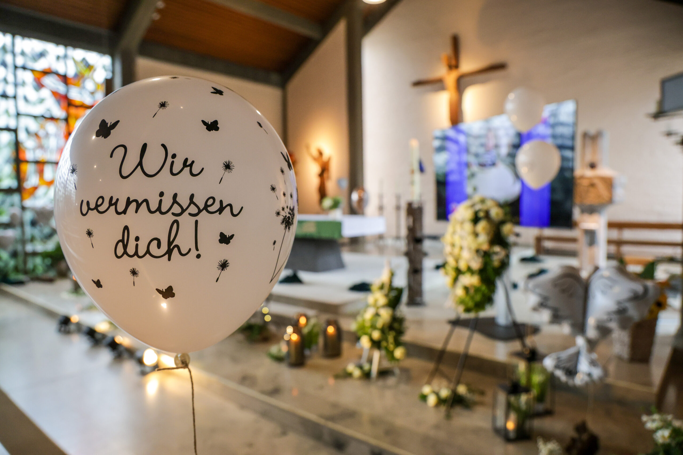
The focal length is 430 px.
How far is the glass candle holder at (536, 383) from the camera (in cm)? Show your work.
Opposite edges: (522, 351), (552, 413)
True size ≈ 31.8 cm
Size in the image = √((552 - 522)² + (413 - 351)²) = 69 px
Distance from the camera = focal length × true size / size in the image = 430 × 31.8 / 69 = 198.2 cm
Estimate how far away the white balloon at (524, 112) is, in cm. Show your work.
Opposite edges: (523, 87), (523, 132)
True size ≈ 29.9 cm
Size in the image = 132 - 87 = 45 px
Distance from the camera = focal length × true size / size in the image = 430 × 29.9 / 45 = 285.7 cm
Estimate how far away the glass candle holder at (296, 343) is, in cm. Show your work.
Opposite edges: (296, 326), (296, 366)
True size ≈ 24.8 cm
Size in the image = 366 - 326 = 40 px
Distance from the camera = focal length × true size / size in the image = 430 × 24.8 / 40 = 266.6 cm
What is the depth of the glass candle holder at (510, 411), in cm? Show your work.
Opposite edges: (512, 381), (512, 440)
True size ≈ 24.6 cm
Size in the image = 440 - 381 = 59 px
Distance from the camera = focal length × true size / size in the image = 430 × 24.6 / 59 = 179.3 cm
